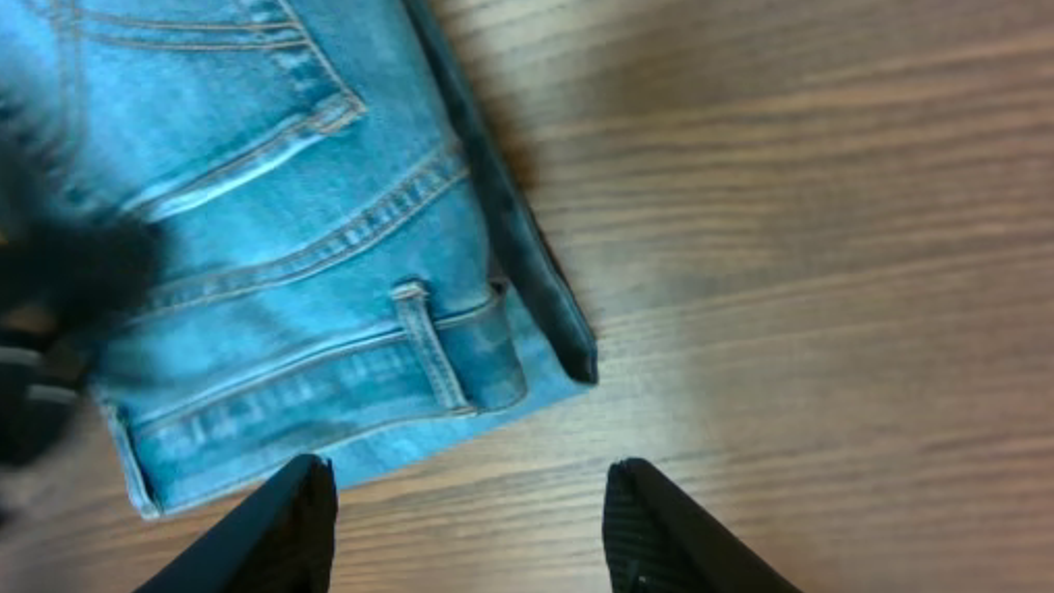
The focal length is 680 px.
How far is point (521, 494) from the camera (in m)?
0.342
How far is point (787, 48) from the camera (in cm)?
23.8
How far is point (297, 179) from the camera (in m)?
0.237
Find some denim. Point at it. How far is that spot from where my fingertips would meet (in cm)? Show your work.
Where the fingertips would meet: at (465, 493), depth ≈ 9.5 cm
Denim: at (148, 50), depth ≈ 23.0 cm
Ahead = object depth − fingertip depth = 23.0 − 9.5 = 13.5 cm
Right of the fingertips ≈ -10.9 cm
Down from the fingertips ≈ -10.2 cm
Straight-line distance = √(ahead² + right² + down²) = √(13.5² + (-10.9)² + (-10.2)²) = 20.1 cm
